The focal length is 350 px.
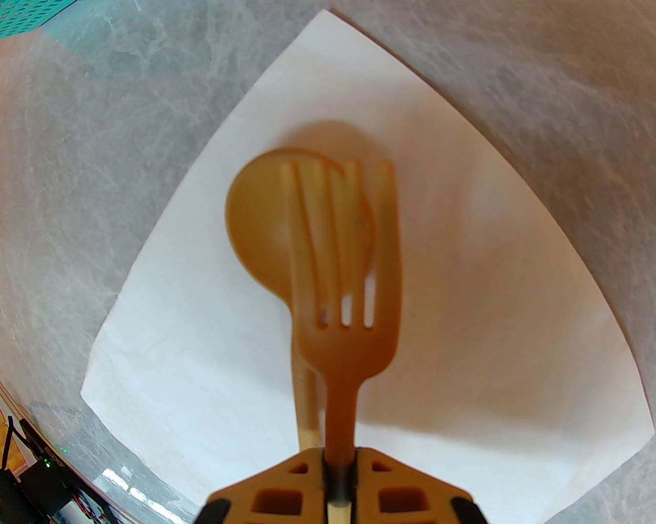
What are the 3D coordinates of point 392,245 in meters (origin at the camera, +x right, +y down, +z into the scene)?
(0.014, -0.008, 0.080)

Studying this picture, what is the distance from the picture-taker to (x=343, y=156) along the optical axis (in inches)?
3.54

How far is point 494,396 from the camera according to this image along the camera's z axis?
0.094 metres

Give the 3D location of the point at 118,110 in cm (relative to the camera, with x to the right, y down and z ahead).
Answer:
(-9.1, -7.3, 10.9)

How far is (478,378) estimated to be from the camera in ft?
0.310

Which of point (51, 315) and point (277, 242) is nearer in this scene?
point (277, 242)

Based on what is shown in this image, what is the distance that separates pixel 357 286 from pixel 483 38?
0.262 ft

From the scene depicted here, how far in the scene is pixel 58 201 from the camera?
0.436 ft

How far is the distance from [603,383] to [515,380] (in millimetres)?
35

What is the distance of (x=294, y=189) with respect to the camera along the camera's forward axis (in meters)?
0.081

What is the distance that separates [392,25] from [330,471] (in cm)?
12.5

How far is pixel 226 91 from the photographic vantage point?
95mm

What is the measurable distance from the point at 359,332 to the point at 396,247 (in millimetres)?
22

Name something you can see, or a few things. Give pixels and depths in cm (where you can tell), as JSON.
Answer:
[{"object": "fork", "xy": [349, 327]}, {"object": "spoon", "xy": [250, 224], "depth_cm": 9.0}, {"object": "napkin", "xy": [486, 307], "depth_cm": 8.9}]

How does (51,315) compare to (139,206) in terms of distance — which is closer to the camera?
(139,206)

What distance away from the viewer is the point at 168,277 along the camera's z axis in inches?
4.59

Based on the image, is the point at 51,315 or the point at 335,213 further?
the point at 51,315

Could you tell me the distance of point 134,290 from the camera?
4.90 inches
